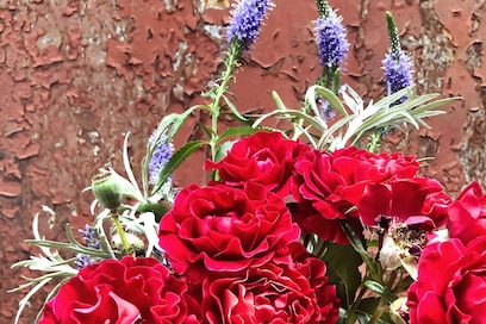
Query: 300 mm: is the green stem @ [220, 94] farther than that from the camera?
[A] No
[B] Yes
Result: B
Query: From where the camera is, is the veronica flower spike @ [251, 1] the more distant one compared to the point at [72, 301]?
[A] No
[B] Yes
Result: B
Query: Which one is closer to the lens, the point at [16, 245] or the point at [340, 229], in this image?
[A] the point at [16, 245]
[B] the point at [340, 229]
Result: B
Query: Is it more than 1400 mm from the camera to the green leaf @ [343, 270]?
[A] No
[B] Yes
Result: A
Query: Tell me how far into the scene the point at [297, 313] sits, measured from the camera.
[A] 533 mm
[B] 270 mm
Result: A
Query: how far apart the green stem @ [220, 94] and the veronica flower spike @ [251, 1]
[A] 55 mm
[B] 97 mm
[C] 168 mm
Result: A
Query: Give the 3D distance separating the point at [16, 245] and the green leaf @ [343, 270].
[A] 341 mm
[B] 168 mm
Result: A
